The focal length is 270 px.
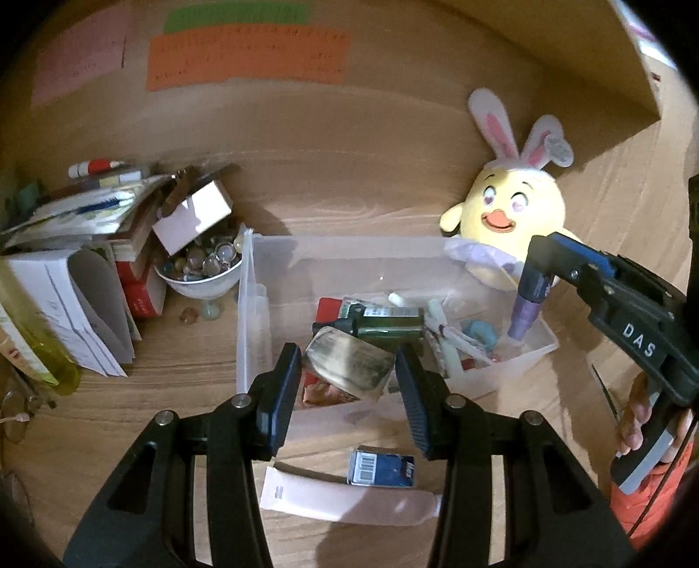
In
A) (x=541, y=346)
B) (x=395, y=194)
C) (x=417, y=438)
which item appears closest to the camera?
(x=417, y=438)

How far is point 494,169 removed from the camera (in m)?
0.293

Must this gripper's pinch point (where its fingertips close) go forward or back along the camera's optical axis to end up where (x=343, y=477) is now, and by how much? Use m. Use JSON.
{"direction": "forward", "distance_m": 0.027}

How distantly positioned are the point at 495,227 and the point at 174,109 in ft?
1.260

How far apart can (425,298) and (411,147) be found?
190 mm

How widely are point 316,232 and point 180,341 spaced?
21.2cm

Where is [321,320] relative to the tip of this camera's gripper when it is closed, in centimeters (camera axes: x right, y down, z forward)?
(-2.6, 0.1, 12.5)

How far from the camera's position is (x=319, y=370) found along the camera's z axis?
11.9 centimetres

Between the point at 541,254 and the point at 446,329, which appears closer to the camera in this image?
the point at 541,254

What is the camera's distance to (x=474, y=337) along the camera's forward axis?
251 millimetres

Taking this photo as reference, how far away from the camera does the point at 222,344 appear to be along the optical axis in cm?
22.5

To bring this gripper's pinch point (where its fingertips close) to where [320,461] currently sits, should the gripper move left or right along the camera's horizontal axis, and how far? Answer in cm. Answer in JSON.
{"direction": "left", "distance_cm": 2.0}

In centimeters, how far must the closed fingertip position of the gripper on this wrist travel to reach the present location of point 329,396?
6.6

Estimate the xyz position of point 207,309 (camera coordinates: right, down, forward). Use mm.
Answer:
(-139, 26, 237)

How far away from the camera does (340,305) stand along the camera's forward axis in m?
0.272

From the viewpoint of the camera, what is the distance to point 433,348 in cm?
24.9

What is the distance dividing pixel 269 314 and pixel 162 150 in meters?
0.211

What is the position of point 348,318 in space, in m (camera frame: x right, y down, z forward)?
(0.000, 0.029, 0.221)

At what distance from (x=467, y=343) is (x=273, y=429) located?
0.685 ft

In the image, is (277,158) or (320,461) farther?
(277,158)

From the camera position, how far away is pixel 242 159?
0.815ft

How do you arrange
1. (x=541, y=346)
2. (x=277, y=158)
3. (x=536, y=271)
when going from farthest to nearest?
1. (x=277, y=158)
2. (x=541, y=346)
3. (x=536, y=271)

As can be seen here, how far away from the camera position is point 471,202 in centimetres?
33.3

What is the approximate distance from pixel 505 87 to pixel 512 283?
0.285 m

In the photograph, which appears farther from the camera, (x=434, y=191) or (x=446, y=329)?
(x=434, y=191)

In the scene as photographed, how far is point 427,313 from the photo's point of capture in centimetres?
27.5

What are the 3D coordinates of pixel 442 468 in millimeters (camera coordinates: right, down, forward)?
(74, 147, 167)
